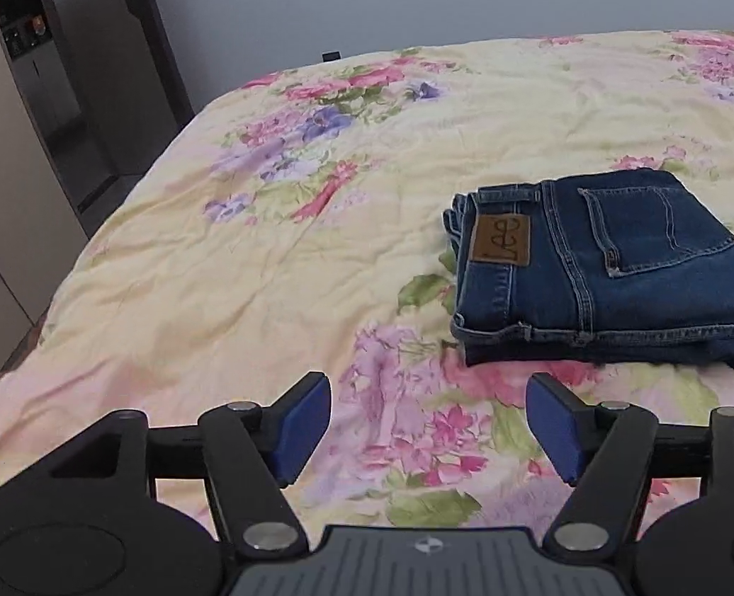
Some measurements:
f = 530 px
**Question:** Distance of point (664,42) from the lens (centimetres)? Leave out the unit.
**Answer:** 82.8

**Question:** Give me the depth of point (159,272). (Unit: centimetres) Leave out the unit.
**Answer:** 57.1

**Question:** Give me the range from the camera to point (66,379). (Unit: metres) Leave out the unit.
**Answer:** 0.431

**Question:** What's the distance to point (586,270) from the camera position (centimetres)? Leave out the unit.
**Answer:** 38.9

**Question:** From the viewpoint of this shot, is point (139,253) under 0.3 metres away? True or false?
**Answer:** False

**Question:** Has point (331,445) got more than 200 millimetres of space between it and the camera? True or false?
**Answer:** True

